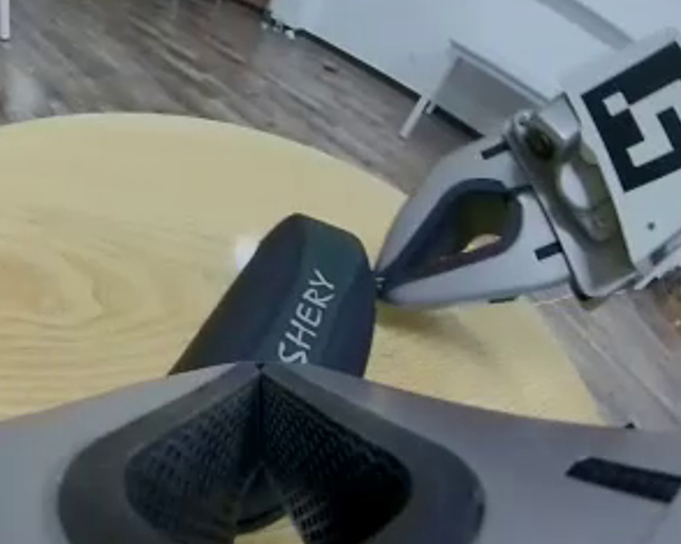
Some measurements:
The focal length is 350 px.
Q1. Give the depth of the point at column 480, row 19 relative to the camera.
1: 1.18 m
2: 2.46 m
A1. 2

Q2. Give the depth of the point at column 33, row 45 relative to the camera.
1: 0.57 m
2: 1.22 m
3: 0.27 m
A2. 2

Q3. Give the depth of the point at column 520, row 45 relative to the camera.
1: 2.46 m
2: 5.18 m
A3. 1

Q4. Give the depth of the point at column 478, row 89 relative to the camera.
1: 16.89 m
2: 5.07 m
3: 2.78 m
4: 9.26 m
A4. 3

Q5. Give the depth of the point at column 348, row 65 relative to the camera.
1: 3.00 m
2: 4.45 m
A5. 1

Q6. Give the depth of the point at column 350, row 52 relative to the camera.
1: 5.86 m
2: 3.01 m
A6. 2

Q7. So how far away from us is the point at column 163, row 434 in this picture?
1: 0.11 m
2: 0.07 m
A7. 2

Q8. How far from the point at column 478, row 89 is the point at column 33, row 45?
1: 3.38 m
2: 5.14 m
A8. 1

